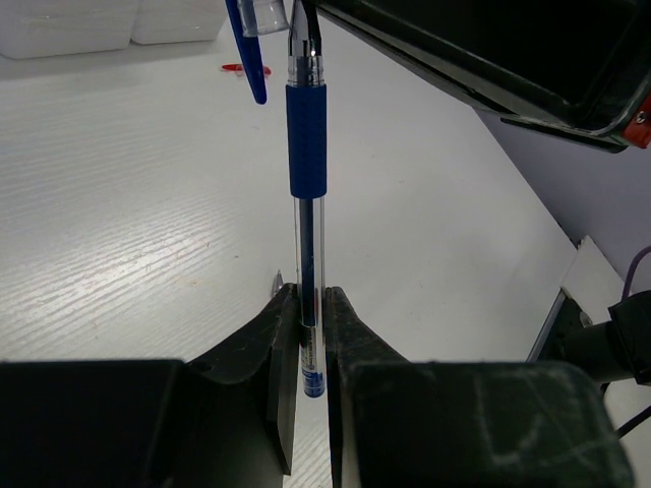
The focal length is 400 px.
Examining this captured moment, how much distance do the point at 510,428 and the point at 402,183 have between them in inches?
16.97

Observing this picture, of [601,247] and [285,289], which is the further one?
[601,247]

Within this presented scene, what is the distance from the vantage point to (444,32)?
0.08 m

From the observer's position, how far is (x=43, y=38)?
261mm

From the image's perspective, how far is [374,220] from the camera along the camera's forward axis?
394 mm

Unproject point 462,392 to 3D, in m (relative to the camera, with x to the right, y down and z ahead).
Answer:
(0.011, 0.012, 0.033)

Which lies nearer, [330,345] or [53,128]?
[330,345]

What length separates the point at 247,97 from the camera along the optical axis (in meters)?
0.37

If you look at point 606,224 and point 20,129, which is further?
point 606,224

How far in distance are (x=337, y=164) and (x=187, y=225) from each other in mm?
175

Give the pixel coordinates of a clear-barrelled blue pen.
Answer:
(306, 153)

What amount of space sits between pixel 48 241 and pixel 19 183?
0.04 m

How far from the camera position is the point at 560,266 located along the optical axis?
57.7 centimetres

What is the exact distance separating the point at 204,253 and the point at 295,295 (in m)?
0.17

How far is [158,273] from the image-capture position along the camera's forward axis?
257 millimetres

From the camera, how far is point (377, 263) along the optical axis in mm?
371

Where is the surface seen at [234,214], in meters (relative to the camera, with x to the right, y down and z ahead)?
(-0.073, -0.028, 0.308)

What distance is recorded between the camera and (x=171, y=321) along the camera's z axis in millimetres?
248
